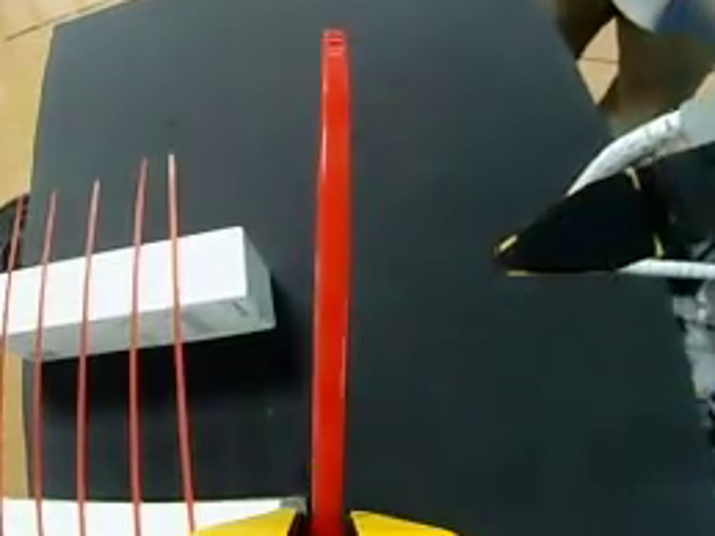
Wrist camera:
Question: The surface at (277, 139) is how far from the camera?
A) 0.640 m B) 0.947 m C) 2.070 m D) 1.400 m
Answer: A

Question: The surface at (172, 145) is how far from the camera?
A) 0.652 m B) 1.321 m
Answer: A

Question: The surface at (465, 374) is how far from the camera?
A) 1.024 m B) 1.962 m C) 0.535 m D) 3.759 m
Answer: C

